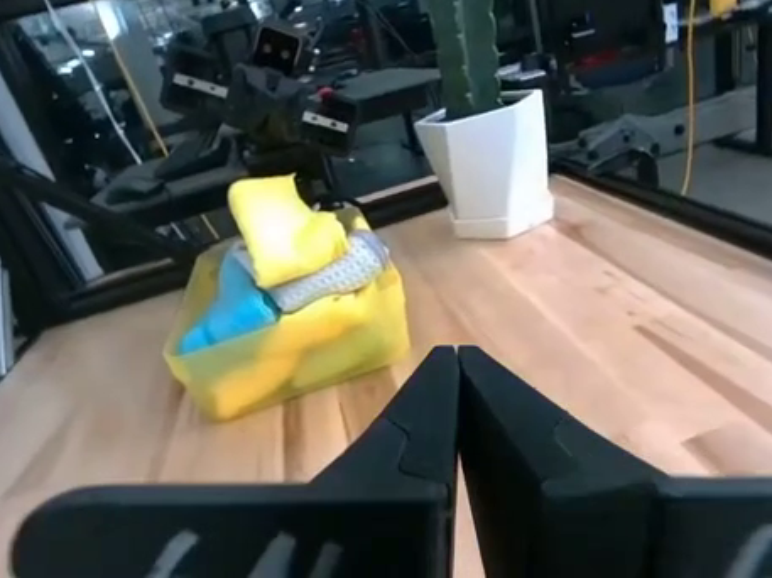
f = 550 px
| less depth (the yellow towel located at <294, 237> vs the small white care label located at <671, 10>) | The yellow towel. |
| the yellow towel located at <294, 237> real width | 6.7 centimeters. |
